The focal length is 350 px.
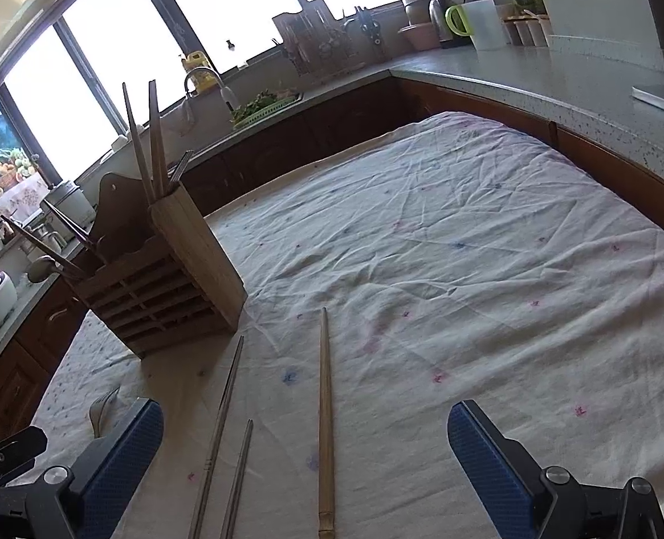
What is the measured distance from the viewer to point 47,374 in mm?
864

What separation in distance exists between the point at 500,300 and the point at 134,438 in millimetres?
219

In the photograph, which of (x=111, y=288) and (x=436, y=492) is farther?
(x=111, y=288)

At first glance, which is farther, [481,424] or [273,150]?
[273,150]

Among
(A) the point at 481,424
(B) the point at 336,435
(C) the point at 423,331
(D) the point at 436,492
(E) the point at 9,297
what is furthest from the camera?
(E) the point at 9,297

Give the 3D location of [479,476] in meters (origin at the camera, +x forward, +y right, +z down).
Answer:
(0.082, 0.044, 0.058)

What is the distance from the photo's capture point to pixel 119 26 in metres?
1.435

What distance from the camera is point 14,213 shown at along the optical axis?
4.747 feet

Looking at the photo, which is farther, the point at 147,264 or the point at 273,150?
the point at 273,150

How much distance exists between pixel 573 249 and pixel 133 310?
38.8 centimetres

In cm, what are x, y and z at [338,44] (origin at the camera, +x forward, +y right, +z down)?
(134.2, 4.8, -101.0)

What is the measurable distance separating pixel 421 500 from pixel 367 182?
38.8 centimetres

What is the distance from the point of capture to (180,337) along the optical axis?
0.324m

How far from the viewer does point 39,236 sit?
1.188 metres

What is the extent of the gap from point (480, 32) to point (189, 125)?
4.772 feet

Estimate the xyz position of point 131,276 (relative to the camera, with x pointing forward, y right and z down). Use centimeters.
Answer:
(27.8, -17.9, 0.3)

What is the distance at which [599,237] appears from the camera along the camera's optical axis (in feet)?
0.695

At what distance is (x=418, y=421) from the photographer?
17.6 cm

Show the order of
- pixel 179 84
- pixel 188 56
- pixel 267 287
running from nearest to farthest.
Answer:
pixel 267 287 → pixel 188 56 → pixel 179 84

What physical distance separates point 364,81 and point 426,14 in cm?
51.2

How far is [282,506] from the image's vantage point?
161mm

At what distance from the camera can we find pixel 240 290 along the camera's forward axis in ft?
1.133

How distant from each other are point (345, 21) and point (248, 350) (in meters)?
1.582
